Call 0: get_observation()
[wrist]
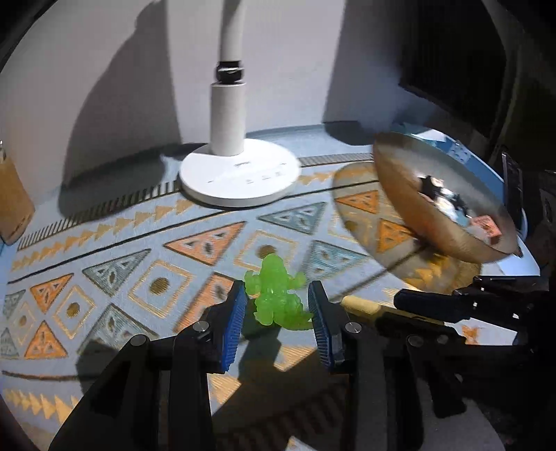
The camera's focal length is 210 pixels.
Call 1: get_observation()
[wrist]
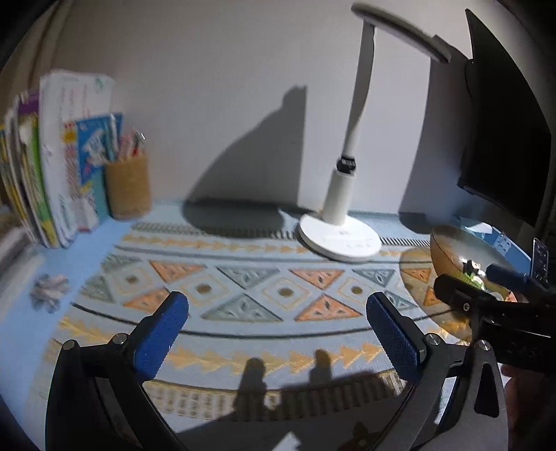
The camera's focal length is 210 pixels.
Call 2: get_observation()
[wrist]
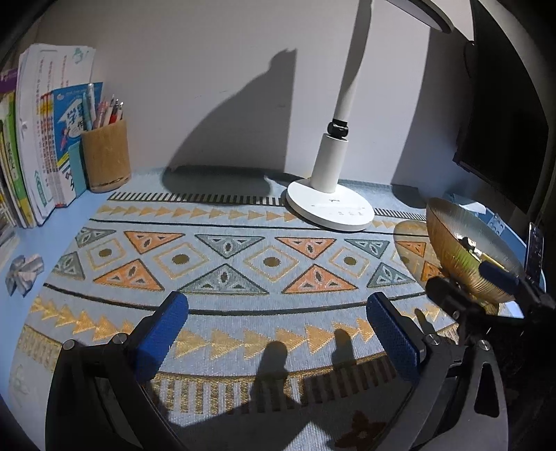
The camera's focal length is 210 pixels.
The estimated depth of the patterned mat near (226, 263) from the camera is 21.8 cm.
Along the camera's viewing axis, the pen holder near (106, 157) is 26.8 cm out.
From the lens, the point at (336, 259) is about 25.1 cm away.
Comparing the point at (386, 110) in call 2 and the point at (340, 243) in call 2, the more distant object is the point at (386, 110) in call 2.
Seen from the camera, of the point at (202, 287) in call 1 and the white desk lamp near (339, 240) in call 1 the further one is the white desk lamp near (339, 240) in call 1.
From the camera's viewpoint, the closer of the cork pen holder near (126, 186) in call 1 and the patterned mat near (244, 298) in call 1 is the patterned mat.
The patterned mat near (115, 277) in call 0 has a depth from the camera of 15.1 cm.
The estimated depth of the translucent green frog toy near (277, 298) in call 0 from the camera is 11.1 cm.
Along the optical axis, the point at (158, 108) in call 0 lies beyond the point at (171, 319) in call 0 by 10.7 cm.
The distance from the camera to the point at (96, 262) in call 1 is 23.2 cm.
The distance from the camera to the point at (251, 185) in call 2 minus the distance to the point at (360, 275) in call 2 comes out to 14.5 cm.
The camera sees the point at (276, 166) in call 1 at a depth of 41.5 cm.
